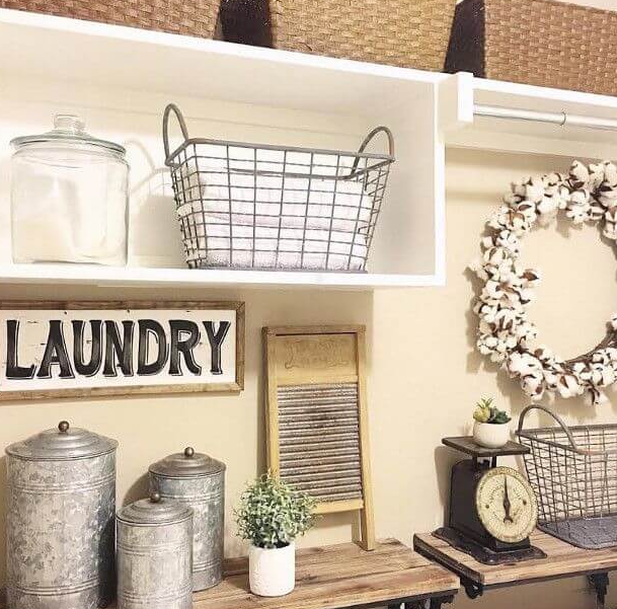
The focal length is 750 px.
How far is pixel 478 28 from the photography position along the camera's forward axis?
1.51 metres

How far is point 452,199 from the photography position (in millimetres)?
1781

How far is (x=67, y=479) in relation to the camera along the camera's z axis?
4.14 feet

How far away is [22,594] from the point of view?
1264 mm

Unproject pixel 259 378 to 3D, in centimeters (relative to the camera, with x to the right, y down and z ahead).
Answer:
(-10, 16, 160)

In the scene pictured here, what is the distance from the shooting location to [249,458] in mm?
1587

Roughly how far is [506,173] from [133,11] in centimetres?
99

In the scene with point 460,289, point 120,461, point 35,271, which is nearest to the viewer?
point 35,271

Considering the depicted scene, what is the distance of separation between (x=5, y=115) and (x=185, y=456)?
72cm

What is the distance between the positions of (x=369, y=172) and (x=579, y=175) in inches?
25.5

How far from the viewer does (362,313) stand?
1.69 metres

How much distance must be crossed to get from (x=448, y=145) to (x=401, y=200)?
0.32 meters

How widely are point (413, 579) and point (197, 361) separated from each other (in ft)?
1.99

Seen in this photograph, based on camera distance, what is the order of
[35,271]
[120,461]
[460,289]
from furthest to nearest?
[460,289] → [120,461] → [35,271]

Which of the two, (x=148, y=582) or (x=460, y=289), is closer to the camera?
(x=148, y=582)

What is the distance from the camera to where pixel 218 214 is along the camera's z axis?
4.19 ft

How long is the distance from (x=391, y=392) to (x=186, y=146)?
0.77 meters

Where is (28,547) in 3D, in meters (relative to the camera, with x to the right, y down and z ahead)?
(-0.47, 0.41, 1.26)

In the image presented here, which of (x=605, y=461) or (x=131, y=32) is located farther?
(x=605, y=461)

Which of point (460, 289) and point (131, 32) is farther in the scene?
point (460, 289)

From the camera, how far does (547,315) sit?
1.87 m

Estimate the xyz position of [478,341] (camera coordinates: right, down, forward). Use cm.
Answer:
(41, 9, 178)

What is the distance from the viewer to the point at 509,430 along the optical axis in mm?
1705
